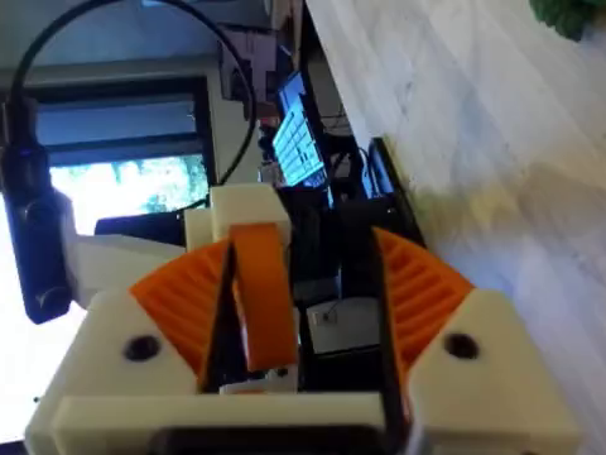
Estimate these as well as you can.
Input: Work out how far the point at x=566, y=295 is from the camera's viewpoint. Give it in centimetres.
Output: ~24.5 cm
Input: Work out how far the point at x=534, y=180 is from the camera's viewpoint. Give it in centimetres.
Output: ~25.8 cm
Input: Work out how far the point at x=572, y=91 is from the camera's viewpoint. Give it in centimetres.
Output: ~22.3 cm
